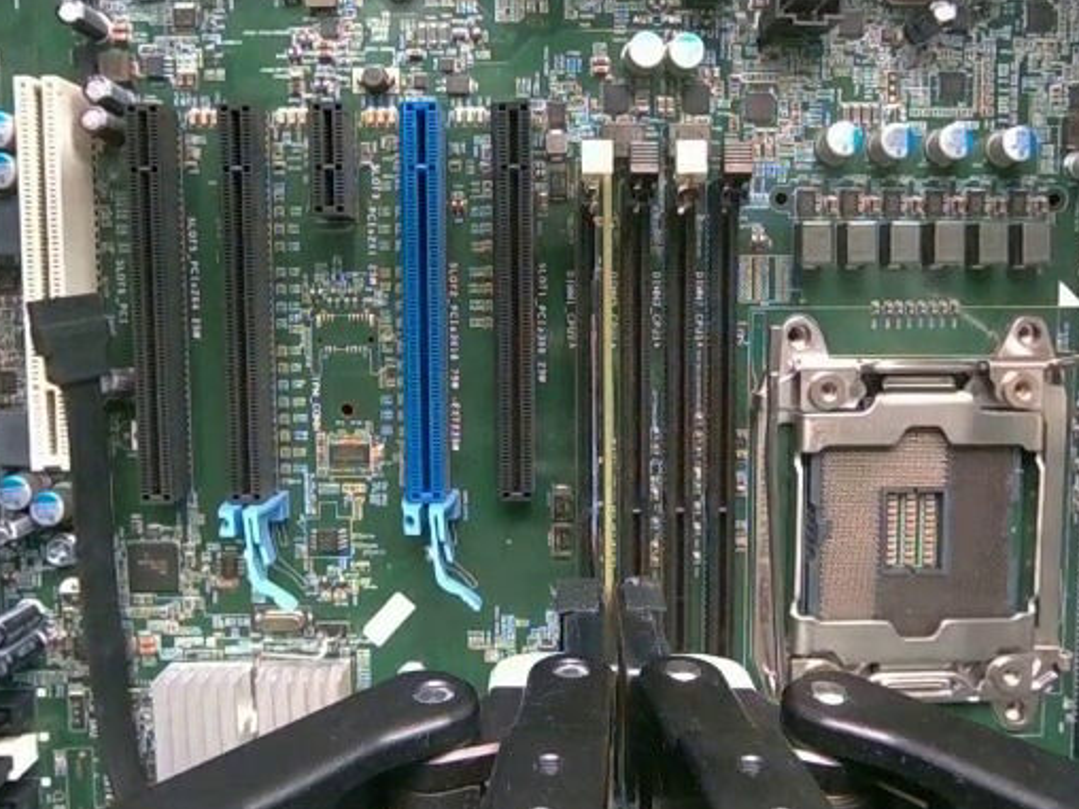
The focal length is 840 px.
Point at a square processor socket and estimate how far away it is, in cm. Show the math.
Location: (912, 474)
Opposite edges: (765, 523), (1063, 523)
Span in pixels = 1063 − 765 = 298 px
Actual span ≈ 7.4 cm
Distance from the camera = focal length × actual span ÷ span in pixels = 840 × 7.4 ÷ 298 = 20.9 cm
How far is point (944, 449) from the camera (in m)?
0.200
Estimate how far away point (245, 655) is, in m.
0.202
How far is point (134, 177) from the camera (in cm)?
18.7
